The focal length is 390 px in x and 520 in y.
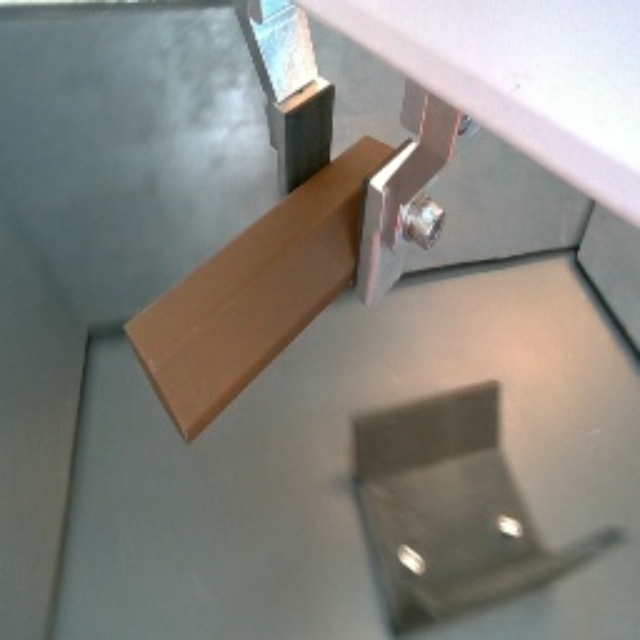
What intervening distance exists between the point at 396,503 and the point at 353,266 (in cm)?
18.5

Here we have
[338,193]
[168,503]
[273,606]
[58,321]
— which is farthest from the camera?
[58,321]

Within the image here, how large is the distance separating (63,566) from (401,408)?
0.795 ft

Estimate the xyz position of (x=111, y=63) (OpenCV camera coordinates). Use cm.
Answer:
(-16.9, -16.3, 32.6)

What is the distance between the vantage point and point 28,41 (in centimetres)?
31.4

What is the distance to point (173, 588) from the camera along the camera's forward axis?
0.830ft

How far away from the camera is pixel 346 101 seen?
0.37 metres

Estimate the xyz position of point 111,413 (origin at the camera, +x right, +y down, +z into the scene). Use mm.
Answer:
(-160, 54, 310)

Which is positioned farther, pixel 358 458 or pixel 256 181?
pixel 256 181

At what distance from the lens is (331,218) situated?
5.27 inches

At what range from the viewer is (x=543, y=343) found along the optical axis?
0.37 meters

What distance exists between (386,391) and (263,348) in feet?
0.75

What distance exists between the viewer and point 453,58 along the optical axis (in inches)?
2.69

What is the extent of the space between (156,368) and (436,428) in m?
0.24

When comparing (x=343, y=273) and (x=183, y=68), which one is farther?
(x=183, y=68)

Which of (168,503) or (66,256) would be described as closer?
(168,503)

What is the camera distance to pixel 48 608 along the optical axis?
9.38 inches

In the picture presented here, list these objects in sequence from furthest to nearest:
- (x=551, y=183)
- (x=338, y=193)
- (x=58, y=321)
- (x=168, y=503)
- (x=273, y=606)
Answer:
(x=551, y=183) → (x=58, y=321) → (x=168, y=503) → (x=273, y=606) → (x=338, y=193)

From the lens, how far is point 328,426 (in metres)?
0.32

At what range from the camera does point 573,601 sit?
26.2 centimetres

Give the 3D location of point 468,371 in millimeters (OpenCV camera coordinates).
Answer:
(139, 33, 349)

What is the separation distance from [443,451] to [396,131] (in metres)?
0.23

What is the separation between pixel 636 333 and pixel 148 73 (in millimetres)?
479
